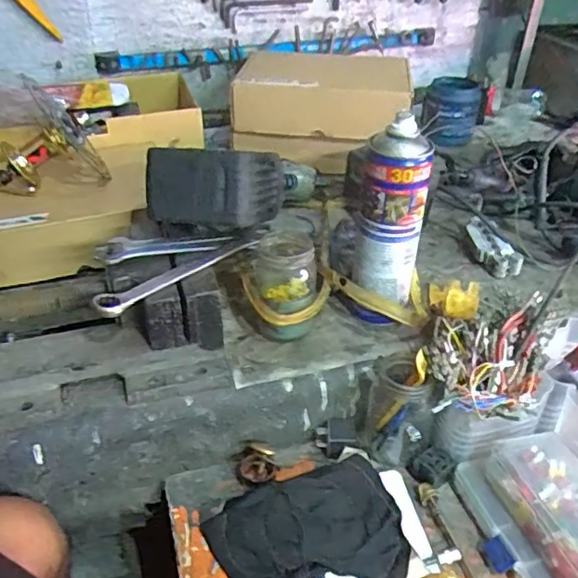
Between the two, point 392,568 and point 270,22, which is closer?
point 392,568

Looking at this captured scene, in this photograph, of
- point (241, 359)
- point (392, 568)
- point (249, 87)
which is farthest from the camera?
point (249, 87)

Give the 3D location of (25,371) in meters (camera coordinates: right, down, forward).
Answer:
(-0.240, 0.075, 0.522)

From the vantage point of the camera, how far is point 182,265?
0.549 meters

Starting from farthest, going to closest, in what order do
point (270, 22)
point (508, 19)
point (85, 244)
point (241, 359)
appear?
point (508, 19) > point (270, 22) > point (85, 244) > point (241, 359)

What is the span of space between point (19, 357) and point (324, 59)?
73.5 centimetres

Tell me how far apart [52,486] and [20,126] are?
499 mm

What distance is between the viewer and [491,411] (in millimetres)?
504

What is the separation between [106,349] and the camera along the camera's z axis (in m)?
0.543

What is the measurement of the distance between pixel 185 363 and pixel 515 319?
322 millimetres

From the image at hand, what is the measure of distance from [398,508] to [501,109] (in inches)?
36.75

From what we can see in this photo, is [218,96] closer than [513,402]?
No

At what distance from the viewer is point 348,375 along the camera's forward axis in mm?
586

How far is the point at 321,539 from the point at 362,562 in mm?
38

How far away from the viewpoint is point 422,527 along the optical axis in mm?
517

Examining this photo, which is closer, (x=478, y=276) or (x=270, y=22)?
(x=478, y=276)

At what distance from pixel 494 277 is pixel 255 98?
0.451 metres

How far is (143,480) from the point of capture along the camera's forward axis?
0.556m

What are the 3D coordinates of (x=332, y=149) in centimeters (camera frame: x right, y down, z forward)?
(6.9, -22.2, 91.1)

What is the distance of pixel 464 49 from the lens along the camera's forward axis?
119.0 centimetres

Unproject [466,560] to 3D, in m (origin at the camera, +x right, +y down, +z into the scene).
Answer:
(0.153, 0.235, 0.495)

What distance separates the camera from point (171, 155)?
0.555 m

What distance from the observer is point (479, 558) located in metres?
0.499
